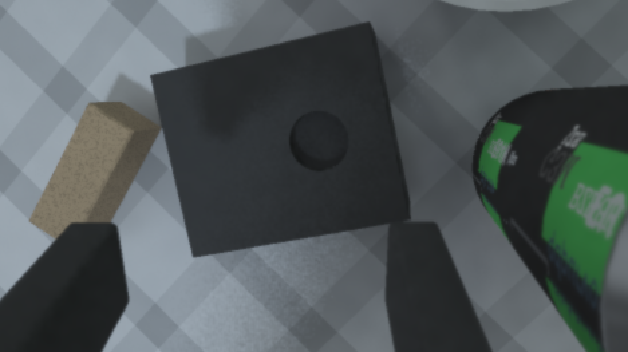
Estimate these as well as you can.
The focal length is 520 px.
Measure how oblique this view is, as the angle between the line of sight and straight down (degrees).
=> 13°
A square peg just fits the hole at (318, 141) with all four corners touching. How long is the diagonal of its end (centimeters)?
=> 1.9 cm
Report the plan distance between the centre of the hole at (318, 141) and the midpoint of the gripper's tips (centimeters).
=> 2.2 cm
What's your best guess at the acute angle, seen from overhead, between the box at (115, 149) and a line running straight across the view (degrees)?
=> 59°
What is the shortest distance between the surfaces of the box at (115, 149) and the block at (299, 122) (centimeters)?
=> 1.4 cm
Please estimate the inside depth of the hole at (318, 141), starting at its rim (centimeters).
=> 0.6 cm
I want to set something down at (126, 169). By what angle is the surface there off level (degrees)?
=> 90°
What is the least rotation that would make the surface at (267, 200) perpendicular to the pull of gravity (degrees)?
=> 0°
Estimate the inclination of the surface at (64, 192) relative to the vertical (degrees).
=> 90°
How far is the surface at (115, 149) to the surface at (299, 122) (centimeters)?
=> 6.7 cm
